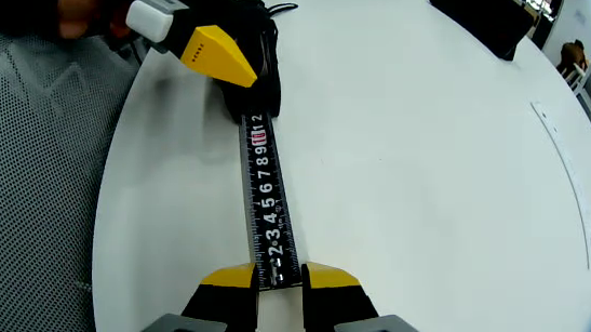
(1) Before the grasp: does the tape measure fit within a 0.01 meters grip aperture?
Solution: no
